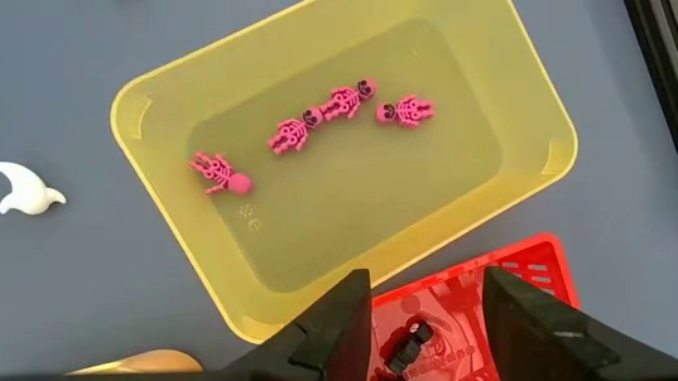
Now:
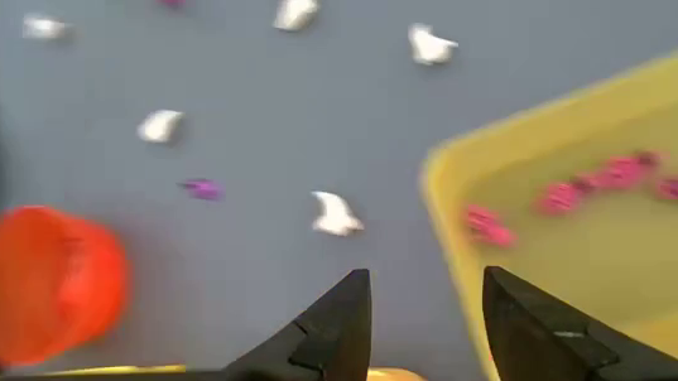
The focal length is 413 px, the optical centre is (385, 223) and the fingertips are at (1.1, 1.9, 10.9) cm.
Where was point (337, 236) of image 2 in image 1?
[33, 215]
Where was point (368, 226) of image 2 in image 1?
[71, 197]
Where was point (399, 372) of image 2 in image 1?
[149, 355]
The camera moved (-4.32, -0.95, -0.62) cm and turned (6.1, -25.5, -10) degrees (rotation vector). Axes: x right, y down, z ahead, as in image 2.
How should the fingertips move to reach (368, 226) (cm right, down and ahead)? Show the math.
Same point in image 1: (71, 197)
Lens distortion: small
Corrected for the turn = (71, 197) rotated by (-6.1, 25.5, 10) degrees = (303, 213)
Disparity in x = 303 − 368 = -65 px
Pixels from centre = 303 − 385 = -82 px
Depth = (focal length × move right − pixels from centre × move ahead) ÷ disparity = (413 × (-4.32) − (-82) × (-0.62)) ÷ (-65) = (-1784.16 − 50.84) ÷ (-65) = -1835 ÷ (-65) = 28.2 cm
Right of the camera = (x − centre x) × depth ÷ focal length = (368 − 385) × 28.2 ÷ 413 = -1.2 cm
Down from the camera = (y − centre y) × depth ÷ focal length = (226 − 223) × 28.2 ÷ 413 = 0.2 cm
From the fingertips = (right, down, depth) − fingertips = (-1.2, 0.2, 28.2) − (1.1, 1.9, 10.9) = (-2.3, -1.7, 17.3) cm
If I closed now, would that point be between the fingertips? no
